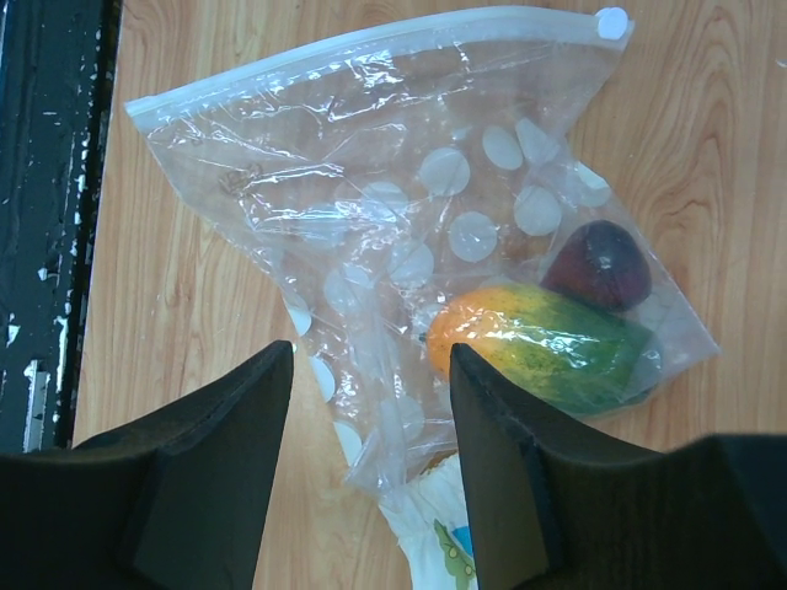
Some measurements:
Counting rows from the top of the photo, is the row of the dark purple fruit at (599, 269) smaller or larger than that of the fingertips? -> smaller
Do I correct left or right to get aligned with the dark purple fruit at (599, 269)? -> right
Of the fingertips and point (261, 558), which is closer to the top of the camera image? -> the fingertips
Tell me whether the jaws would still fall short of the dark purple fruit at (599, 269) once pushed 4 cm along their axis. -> yes
